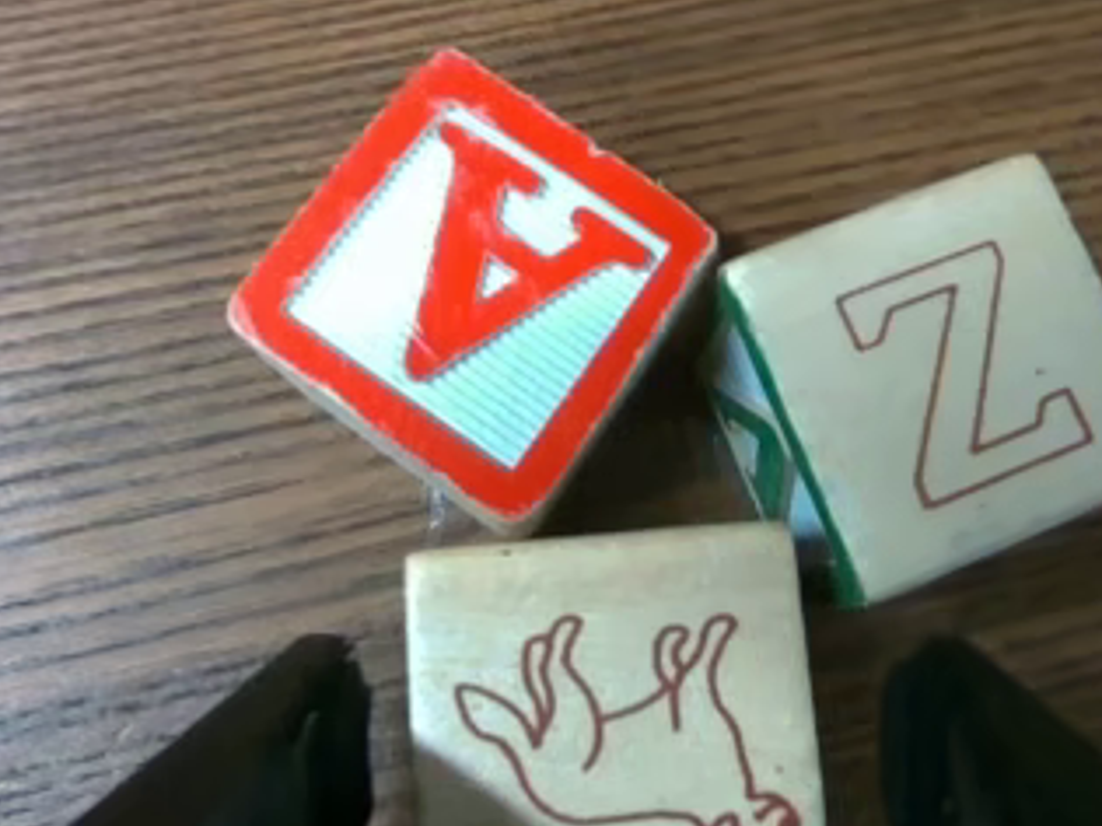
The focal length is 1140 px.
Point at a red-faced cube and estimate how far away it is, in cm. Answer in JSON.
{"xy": [470, 285], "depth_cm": 9.2}
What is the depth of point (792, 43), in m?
0.134
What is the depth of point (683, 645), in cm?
8.7
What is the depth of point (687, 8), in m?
0.134
